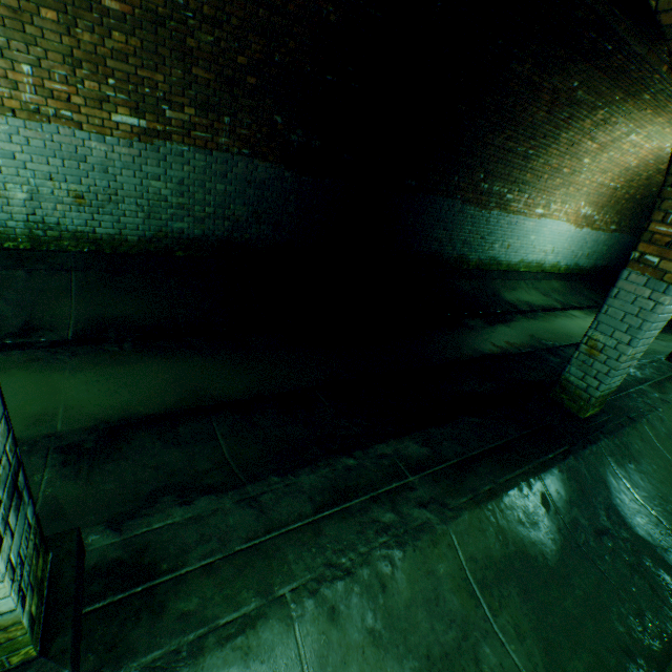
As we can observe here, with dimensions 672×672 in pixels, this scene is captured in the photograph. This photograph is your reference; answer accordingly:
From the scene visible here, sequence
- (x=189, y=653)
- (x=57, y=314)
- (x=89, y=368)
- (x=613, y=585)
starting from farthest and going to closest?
(x=57, y=314) > (x=89, y=368) > (x=613, y=585) > (x=189, y=653)

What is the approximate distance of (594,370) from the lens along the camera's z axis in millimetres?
3580

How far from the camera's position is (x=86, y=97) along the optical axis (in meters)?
4.09

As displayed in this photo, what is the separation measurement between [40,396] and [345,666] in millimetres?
3555

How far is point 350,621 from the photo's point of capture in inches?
75.5

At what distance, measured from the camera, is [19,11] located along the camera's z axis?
3.47m

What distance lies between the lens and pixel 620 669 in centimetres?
220

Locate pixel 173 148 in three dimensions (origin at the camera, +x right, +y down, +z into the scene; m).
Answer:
(-2.31, -2.66, 4.78)

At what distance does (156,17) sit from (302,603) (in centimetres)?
586

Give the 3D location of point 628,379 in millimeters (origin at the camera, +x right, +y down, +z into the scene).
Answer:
(4804, 716, 5520)

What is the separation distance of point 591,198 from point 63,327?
44.7 feet

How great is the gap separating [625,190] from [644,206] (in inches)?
92.3

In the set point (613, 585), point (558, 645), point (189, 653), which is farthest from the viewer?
point (613, 585)

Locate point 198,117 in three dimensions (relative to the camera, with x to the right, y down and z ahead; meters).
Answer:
(-1.92, -3.07, 4.71)

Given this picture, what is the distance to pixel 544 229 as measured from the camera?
10.2m

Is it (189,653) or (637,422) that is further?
(637,422)

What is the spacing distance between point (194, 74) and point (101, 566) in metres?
5.38

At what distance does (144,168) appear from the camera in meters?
4.73

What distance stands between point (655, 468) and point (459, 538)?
10.7ft

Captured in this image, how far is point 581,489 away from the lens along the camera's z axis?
3285mm

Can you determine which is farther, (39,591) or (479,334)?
(479,334)

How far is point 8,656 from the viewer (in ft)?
4.13

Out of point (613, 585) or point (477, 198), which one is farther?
point (477, 198)
